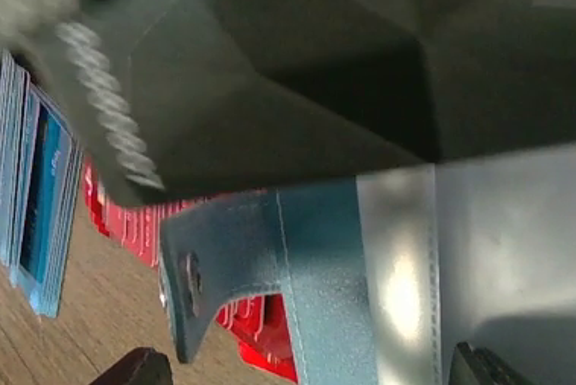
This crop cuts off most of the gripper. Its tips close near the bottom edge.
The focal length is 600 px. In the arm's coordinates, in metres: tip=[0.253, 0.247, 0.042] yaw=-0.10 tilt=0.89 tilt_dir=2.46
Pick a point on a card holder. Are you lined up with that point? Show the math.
Card holder: pixel (335, 306)
Spot straight below the gripper: (379, 359)
Error right in the image ≈ -0.010 m
Error up in the image ≈ 0.008 m
Image right, in the arm's axes = (cos(yaw), sin(yaw)) = (cos(-0.10), sin(-0.10)) = (0.995, -0.100)
Image up, in the arm's axes = (-sin(yaw), cos(yaw)) = (0.100, 0.995)
Move = error right × image right + error up × image up = -0.010 × (0.995, -0.100) + 0.008 × (0.100, 0.995) = (-0.009, 0.009) m
Target = tip + move = (0.253, 0.247) + (-0.009, 0.009) = (0.244, 0.256) m
Distance to move = √((-0.009)² + 0.009²) = 0.013 m
Lined up (within 0.02 m)? 0.013 < 0.02, so yes
